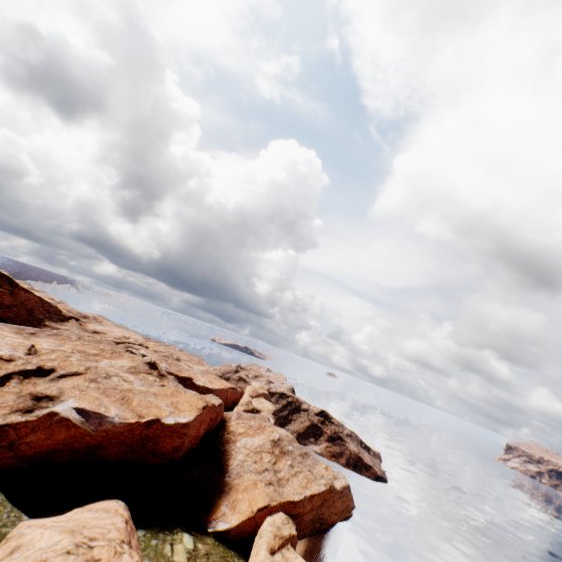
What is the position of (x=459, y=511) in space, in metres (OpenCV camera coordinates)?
(42.71, 55.57, 73.00)

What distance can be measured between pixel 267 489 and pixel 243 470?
6400 mm

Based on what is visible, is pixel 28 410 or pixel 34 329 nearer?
pixel 28 410

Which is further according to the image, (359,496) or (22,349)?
(359,496)

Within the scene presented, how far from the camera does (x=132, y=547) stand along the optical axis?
953 inches

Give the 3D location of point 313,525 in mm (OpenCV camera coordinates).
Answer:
(4578, 34501, 43179)

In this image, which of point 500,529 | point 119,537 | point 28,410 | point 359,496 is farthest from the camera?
point 500,529

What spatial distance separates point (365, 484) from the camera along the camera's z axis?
2723 inches

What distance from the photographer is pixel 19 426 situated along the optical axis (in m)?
27.2

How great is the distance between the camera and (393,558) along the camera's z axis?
4491cm

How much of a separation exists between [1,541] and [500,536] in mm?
90035

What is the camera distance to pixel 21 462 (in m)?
27.7

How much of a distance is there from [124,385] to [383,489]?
61375 mm

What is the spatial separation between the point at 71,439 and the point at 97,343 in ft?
114

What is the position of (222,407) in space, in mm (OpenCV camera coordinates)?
(-11063, 24473, 60121)

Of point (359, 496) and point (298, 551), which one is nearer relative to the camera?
point (298, 551)

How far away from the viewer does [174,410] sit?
137 ft

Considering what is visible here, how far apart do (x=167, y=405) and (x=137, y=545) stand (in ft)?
56.3

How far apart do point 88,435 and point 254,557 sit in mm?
20436

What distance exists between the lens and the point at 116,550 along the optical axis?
2149 cm

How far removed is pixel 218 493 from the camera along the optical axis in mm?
40767

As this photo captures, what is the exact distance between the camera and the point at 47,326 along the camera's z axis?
2642 inches

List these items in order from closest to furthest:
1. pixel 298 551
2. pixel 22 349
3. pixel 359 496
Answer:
1. pixel 298 551
2. pixel 22 349
3. pixel 359 496
